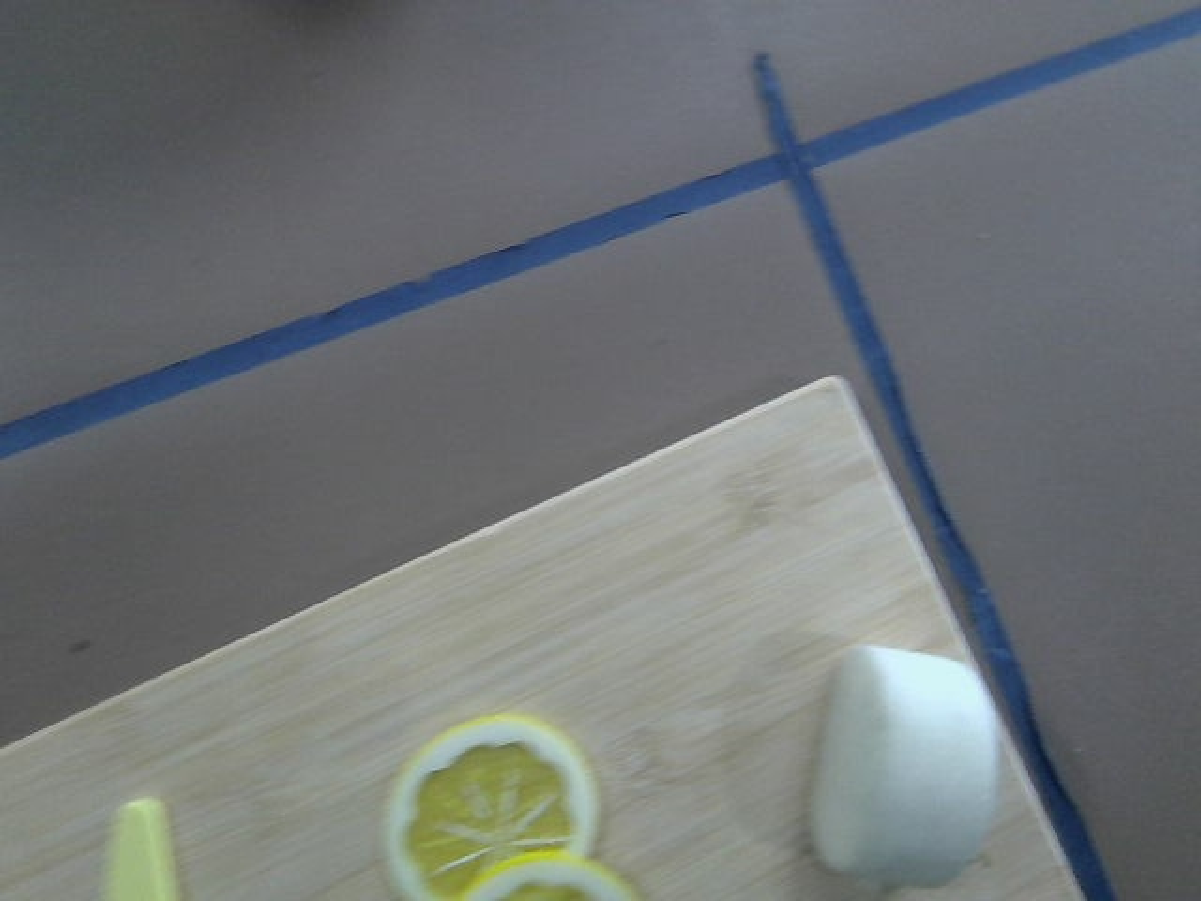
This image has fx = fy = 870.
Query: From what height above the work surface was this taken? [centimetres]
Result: The camera is at 28.1 centimetres.
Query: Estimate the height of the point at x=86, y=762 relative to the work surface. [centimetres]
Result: It's 1.6 centimetres up.
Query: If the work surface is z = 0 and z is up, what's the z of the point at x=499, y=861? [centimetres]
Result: It's 1.9 centimetres up.
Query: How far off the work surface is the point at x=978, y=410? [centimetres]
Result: Its height is 0.0 centimetres.
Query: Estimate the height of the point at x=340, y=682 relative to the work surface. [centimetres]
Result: Its height is 1.6 centimetres.
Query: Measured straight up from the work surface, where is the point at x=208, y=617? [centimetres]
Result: Its height is 0.0 centimetres.
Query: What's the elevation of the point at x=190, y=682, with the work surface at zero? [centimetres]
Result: Its height is 1.5 centimetres.
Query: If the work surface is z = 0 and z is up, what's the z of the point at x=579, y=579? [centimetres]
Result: It's 1.5 centimetres up.
